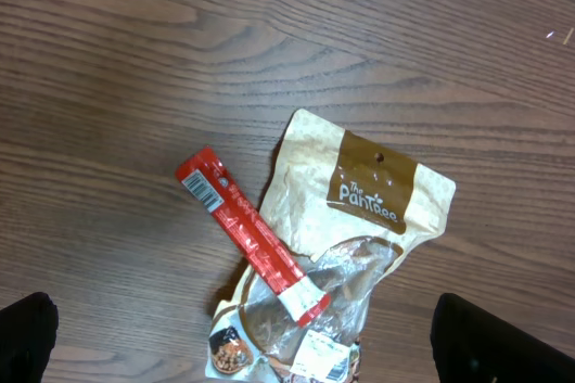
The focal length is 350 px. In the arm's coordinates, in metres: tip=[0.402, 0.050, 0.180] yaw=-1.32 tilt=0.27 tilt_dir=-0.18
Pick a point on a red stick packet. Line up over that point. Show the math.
Red stick packet: pixel (202, 175)
Going straight down, the gripper lands at: (211, 184)
Error right in the image ≈ -0.007 m
Error up in the image ≈ 0.008 m
Image right, in the arm's axes = (cos(yaw), sin(yaw)) = (cos(-1.32), sin(-1.32)) = (0.248, -0.969)
Image up, in the arm's axes = (-sin(yaw), cos(yaw)) = (0.969, 0.248)
Move = error right × image right + error up × image up = -0.007 × (0.248, -0.969) + 0.008 × (0.969, 0.248) = (0.006, 0.009) m
New position = tip + move = (0.402, 0.050) + (0.006, 0.009) = (0.408, 0.059) m
Distance to move = √(0.006² + 0.009²) = 0.011 m
Lined up before moving (within 0.02 m)? 0.011 < 0.02, so yes
